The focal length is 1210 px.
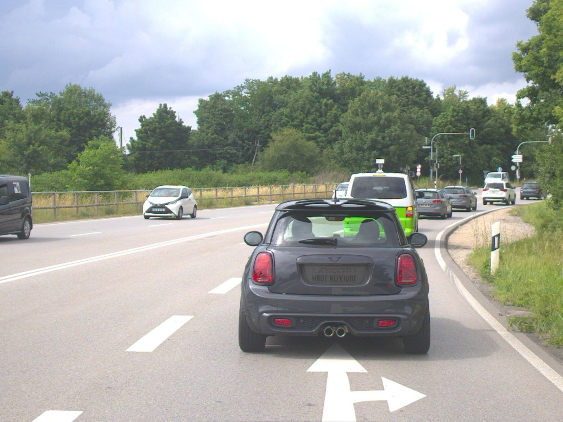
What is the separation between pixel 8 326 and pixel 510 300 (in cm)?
703

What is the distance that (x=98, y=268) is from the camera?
22172 mm

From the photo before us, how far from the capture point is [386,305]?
400 inches

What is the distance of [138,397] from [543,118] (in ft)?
118

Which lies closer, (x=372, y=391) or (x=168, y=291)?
(x=372, y=391)

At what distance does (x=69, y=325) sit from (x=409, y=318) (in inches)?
180

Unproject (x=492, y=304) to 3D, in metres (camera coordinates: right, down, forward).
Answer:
(2.84, 1.25, 16.24)

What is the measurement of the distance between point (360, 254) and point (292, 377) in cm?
121

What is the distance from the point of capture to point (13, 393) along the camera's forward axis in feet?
29.5

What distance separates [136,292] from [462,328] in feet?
18.7

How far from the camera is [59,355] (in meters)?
10.8

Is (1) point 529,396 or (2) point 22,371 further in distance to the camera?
(2) point 22,371

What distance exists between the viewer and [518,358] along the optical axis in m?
11.1

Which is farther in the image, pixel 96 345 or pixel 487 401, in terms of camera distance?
pixel 96 345

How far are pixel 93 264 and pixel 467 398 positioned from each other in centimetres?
1517

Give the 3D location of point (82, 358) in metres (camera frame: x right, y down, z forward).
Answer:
(-1.78, 1.31, 10.80)

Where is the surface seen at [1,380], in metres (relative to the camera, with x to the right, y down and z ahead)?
(-2.18, 1.31, 9.41)

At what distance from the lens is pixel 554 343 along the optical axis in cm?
1205

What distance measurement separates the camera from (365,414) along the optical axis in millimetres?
8227

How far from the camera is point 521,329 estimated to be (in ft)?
41.9

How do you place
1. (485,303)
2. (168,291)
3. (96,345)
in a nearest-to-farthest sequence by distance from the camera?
(96,345) → (485,303) → (168,291)

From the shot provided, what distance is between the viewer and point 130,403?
8.54 meters

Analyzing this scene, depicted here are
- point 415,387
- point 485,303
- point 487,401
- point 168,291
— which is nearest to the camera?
point 487,401
